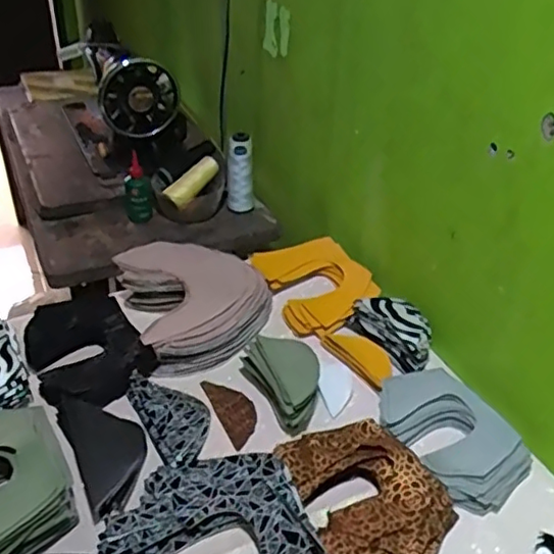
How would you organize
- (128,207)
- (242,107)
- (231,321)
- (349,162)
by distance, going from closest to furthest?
(231,321) < (349,162) < (128,207) < (242,107)

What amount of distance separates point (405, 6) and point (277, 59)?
13.19 inches

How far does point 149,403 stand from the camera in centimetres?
72.3

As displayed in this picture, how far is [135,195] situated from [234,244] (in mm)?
181

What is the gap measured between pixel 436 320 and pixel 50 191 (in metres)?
0.70

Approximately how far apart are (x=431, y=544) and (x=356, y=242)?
44.2cm

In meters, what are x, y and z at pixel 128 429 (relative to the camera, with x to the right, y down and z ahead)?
(-0.163, 0.166, 0.699)

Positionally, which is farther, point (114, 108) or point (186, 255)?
point (114, 108)

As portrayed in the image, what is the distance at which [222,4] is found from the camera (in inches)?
42.53

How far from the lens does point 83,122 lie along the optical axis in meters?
1.34

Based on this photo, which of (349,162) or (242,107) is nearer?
(349,162)

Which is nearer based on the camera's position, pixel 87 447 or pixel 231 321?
pixel 87 447

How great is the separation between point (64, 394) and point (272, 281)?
1.046ft

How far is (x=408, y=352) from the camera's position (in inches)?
30.28

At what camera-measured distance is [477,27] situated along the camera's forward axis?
631mm

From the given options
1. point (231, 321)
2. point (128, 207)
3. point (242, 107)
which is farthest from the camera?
point (242, 107)

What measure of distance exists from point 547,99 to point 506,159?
7.8cm

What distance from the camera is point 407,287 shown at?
837 mm

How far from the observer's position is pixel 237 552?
59.2cm

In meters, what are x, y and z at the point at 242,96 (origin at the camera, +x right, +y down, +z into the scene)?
(-0.065, -0.339, 1.185)

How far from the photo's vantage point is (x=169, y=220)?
1076mm

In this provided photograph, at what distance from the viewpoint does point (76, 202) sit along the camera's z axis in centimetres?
109.7

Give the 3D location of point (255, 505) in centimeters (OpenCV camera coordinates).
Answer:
(-2.0, 21.4, 60.2)
